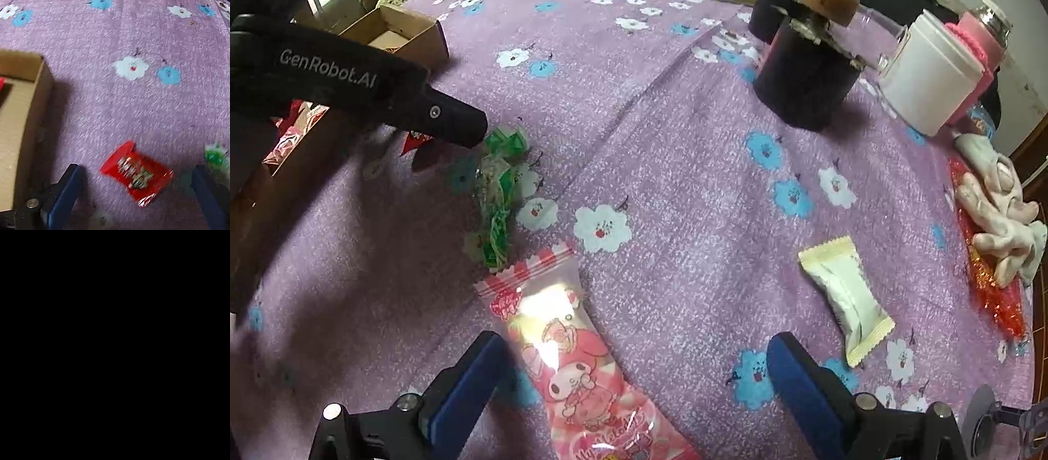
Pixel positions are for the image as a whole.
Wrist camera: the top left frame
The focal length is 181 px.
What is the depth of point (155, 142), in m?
0.132
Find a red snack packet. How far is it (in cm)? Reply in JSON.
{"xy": [136, 174], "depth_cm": 11.5}
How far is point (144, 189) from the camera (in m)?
0.112
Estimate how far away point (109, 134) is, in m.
0.129
